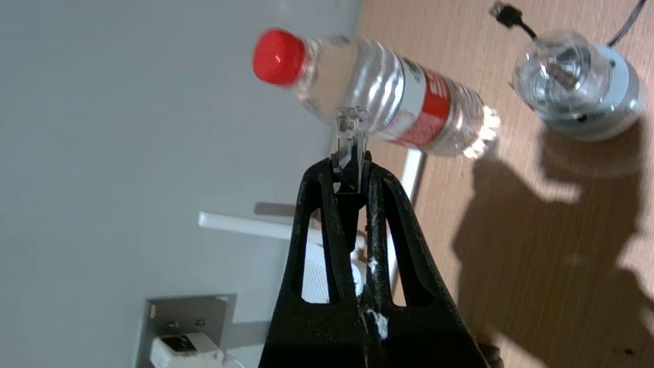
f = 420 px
Question: So which is further, the white adapter located at (185, 359) or the spot at pixel (590, 315)?
Answer: white adapter located at (185, 359)

Question: So which is further, the spot at pixel (516, 2) or the grey wall socket located at (208, 314)?
Answer: grey wall socket located at (208, 314)

Question: So which is further, the spot at pixel (273, 282) or the spot at pixel (540, 100)?
Answer: spot at pixel (273, 282)

Question: So which is further, the spot at pixel (135, 146) or the spot at pixel (315, 10)?
Answer: spot at pixel (315, 10)

Question: I need to know if the spot at pixel (374, 6) is closer than 87 cm to the camera. Reply YES or NO.
Answer: YES.

Question: Checking: how far is the white adapter located at (185, 359) from the spot at pixel (135, 146)? Answer in cm. Number only.
Answer: 22.1

